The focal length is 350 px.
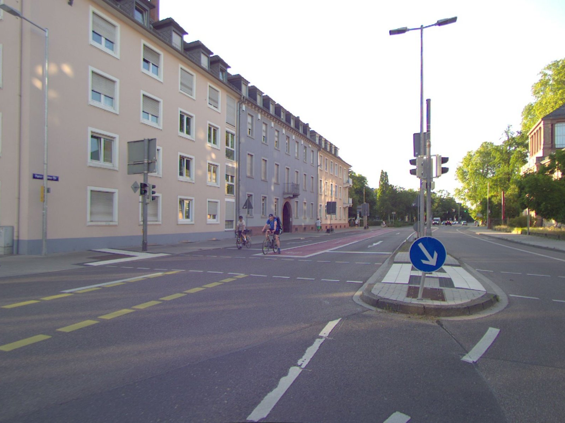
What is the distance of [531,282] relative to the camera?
861 centimetres

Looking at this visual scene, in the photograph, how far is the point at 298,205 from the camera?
1661 inches

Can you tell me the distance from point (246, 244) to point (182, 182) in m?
6.39

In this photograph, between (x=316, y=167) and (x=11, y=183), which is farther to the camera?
(x=316, y=167)

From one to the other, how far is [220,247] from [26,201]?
815 cm

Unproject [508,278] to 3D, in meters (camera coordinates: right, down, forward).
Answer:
(5.65, 1.61, 9.02)

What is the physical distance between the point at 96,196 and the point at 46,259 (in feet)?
16.5

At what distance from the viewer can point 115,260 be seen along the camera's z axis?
38.6 ft

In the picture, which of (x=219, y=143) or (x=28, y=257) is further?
(x=219, y=143)

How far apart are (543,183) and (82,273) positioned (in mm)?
32593

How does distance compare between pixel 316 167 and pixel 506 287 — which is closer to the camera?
pixel 506 287

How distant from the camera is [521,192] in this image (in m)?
30.6

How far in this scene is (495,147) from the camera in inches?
3082

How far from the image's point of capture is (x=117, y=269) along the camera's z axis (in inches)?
383

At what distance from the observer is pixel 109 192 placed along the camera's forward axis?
658 inches

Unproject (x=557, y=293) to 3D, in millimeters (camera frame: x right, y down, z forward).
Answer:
(5618, 1629, 7423)

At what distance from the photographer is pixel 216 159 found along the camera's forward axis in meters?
25.6

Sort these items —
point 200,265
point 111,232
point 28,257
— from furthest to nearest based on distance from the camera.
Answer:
point 111,232
point 28,257
point 200,265

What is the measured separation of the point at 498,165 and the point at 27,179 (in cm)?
8850

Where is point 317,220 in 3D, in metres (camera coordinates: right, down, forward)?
(4.20, 1.07, 42.91)

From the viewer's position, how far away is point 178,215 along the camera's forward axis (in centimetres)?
2182

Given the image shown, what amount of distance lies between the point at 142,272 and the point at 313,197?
129ft

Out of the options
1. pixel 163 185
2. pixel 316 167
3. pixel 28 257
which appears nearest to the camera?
pixel 28 257
